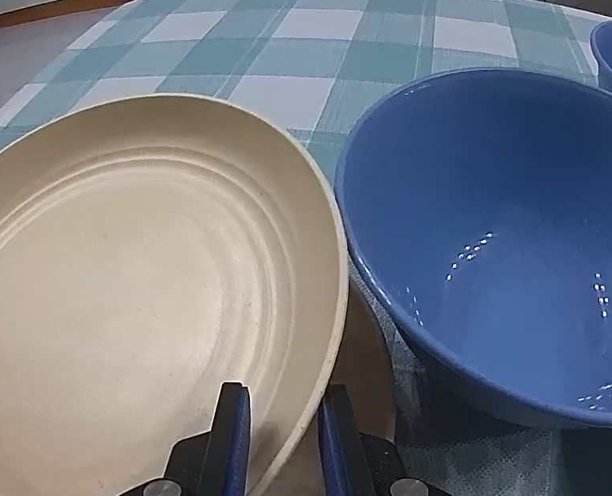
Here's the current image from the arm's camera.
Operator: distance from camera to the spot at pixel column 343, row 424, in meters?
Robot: approximately 0.097m
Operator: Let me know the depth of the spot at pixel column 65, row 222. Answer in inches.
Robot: approximately 7.7in
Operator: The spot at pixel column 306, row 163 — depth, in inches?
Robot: approximately 6.3in
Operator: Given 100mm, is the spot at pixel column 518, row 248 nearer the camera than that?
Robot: no
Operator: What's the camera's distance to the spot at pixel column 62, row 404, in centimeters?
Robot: approximately 14.6cm
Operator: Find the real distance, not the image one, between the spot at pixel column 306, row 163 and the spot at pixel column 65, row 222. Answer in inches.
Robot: approximately 4.4in
